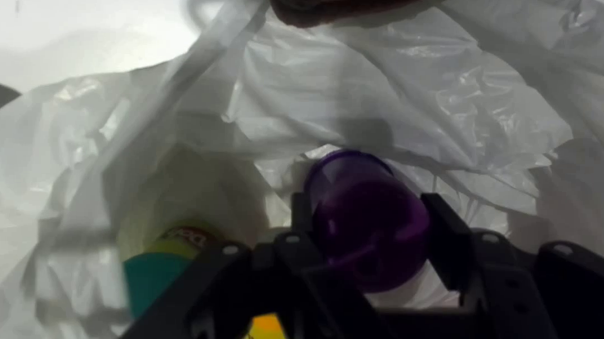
point <401, 65> distance from viewpoint (centimetres) = 18.6
point <28, 189> vs point <307, 162> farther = point <307, 162>
camera depth of point <145, 33> (centimetres) = 18.1
